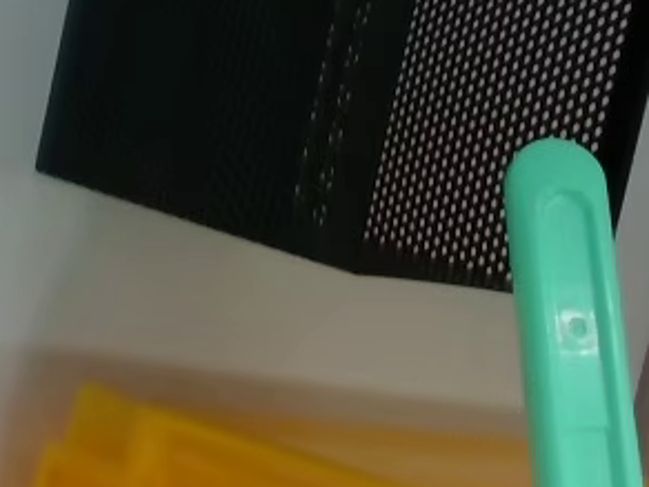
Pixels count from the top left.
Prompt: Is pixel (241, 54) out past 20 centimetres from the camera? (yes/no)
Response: Yes.

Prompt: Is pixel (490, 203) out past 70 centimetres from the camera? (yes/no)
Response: No.

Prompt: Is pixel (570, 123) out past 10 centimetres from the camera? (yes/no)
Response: Yes.

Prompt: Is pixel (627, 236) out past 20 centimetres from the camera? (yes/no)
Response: Yes.

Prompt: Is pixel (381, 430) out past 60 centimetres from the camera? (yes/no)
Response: No.

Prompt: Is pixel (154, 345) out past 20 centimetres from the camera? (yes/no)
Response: Yes.

